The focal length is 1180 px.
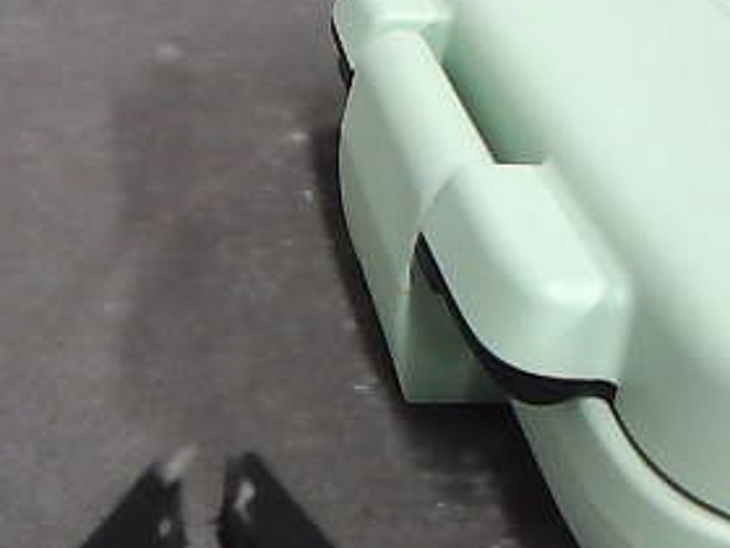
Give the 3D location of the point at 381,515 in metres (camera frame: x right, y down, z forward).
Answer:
(0.004, 0.056, 0.282)

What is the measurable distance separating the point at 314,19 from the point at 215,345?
0.747ft

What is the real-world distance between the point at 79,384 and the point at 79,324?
2.4 centimetres

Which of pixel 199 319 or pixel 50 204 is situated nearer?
pixel 199 319

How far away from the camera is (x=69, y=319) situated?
31.9 centimetres

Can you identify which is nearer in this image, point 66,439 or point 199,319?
point 66,439

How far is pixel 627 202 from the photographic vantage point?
0.251 meters

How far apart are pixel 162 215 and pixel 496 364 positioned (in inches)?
6.15

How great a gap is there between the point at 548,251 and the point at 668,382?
0.035 m

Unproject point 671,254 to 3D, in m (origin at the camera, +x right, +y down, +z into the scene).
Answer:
(0.058, -0.004, 0.237)

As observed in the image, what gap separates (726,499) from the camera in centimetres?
22.5

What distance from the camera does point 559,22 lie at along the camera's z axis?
12.44 inches

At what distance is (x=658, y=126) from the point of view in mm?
275

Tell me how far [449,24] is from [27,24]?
20.8 centimetres

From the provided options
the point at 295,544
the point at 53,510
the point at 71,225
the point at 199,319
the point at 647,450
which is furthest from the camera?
the point at 71,225

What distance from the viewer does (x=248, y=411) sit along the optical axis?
0.992 feet

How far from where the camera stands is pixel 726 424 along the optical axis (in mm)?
218

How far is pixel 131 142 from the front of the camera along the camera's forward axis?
0.401 meters

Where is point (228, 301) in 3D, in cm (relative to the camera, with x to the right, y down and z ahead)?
(-3.9, 0.8, 33.7)

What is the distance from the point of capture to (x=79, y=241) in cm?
34.9

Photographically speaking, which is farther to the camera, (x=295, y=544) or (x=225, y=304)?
(x=225, y=304)

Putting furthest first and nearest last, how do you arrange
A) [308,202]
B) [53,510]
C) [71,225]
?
[308,202] → [71,225] → [53,510]

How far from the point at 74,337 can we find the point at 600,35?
0.522 ft
